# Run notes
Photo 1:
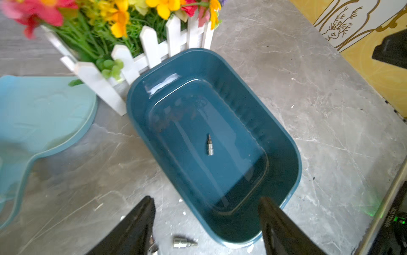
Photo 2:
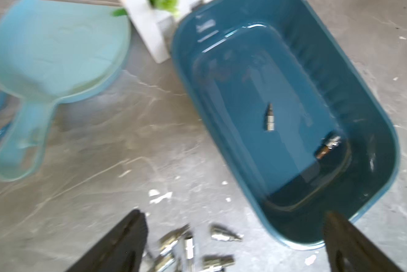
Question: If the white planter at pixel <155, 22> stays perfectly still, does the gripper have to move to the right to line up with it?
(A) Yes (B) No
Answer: (B) No

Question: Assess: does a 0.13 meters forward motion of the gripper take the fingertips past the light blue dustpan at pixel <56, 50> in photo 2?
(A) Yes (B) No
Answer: (B) No

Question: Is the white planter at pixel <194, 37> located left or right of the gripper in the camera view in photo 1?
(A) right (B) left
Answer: (B) left

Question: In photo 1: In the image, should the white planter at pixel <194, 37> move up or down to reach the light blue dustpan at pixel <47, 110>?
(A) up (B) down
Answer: (B) down

